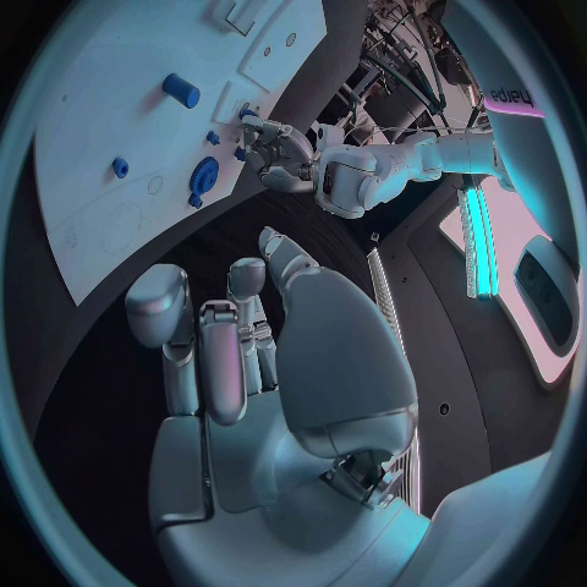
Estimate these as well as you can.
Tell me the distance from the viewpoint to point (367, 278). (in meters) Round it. Approximately 2.5 metres
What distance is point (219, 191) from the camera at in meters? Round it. Approximately 0.3 metres
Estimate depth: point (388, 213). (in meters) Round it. Approximately 2.4 metres
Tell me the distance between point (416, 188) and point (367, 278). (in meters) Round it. Approximately 1.6 metres
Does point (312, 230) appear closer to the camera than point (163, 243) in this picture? No
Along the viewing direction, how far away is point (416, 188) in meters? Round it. Approximately 2.1 metres
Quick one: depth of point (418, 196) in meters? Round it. Approximately 2.1 metres
